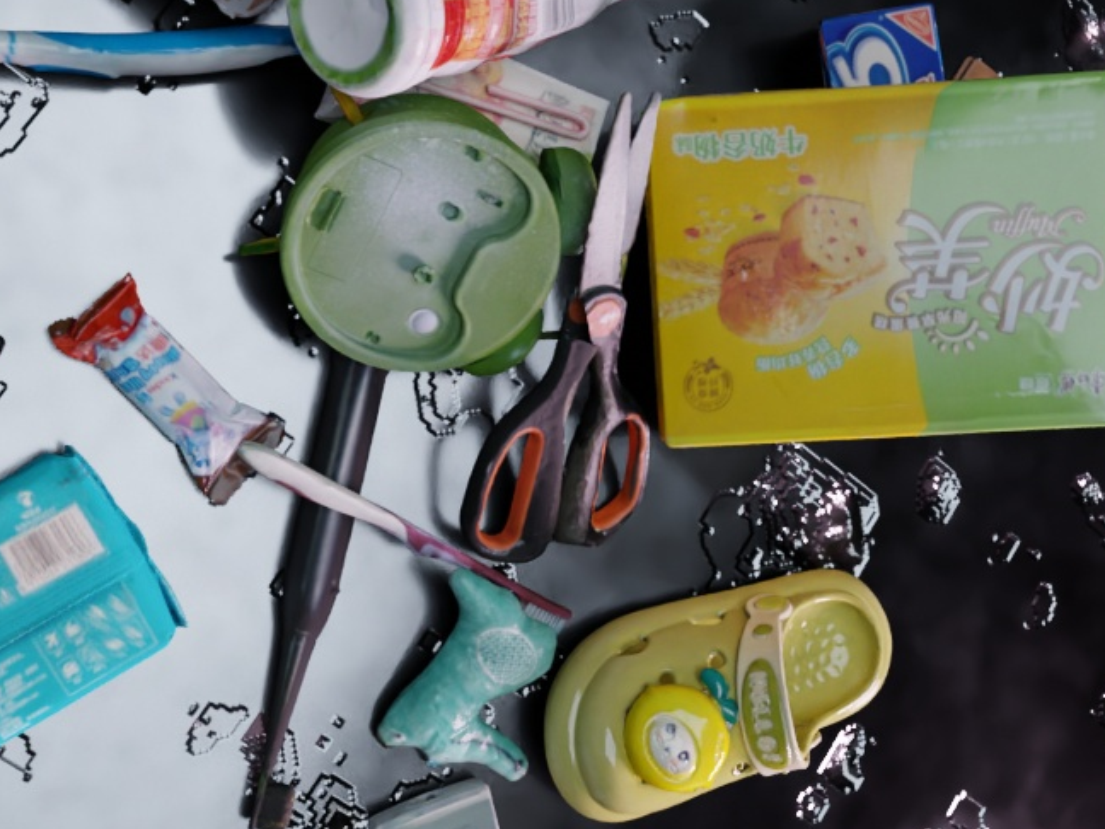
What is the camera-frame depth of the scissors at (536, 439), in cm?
67.2
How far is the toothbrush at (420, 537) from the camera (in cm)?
68.9
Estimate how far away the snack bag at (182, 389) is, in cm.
66.3
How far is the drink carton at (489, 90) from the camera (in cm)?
70.7
